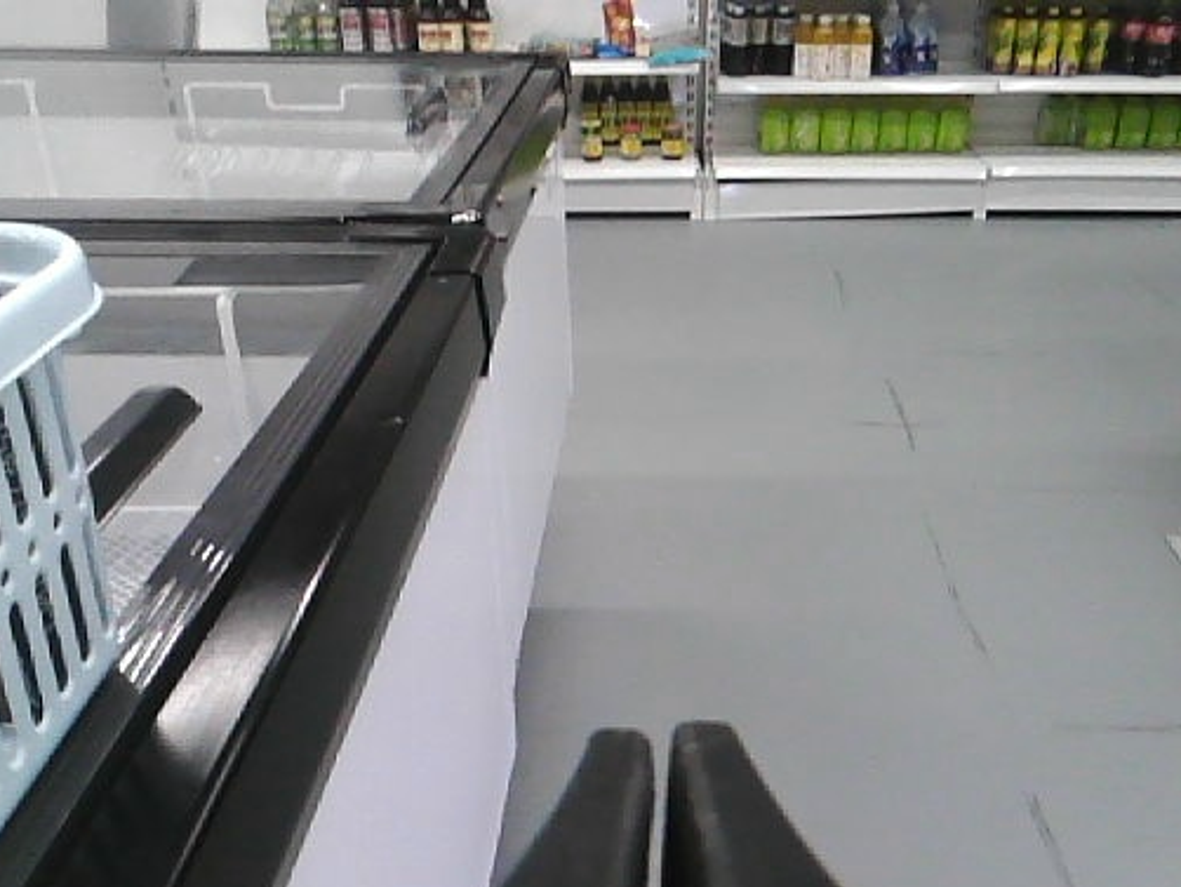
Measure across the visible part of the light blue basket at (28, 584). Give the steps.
Actual size: about 17.8 cm
Edge pixels: (28, 227), (28, 789)
Size in the image = 789 - 227 = 562 px
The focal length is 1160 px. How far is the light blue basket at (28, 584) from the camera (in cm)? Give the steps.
Depth = focal length * actual size / size in the image = 1160 * 17.8 / 562 = 36.7 cm
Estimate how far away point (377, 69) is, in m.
1.49
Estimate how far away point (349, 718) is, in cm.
51.4
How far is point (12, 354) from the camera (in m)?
0.32
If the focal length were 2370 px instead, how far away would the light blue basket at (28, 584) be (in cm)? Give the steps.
Depth = focal length * actual size / size in the image = 2370 * 17.8 / 562 = 75.1 cm
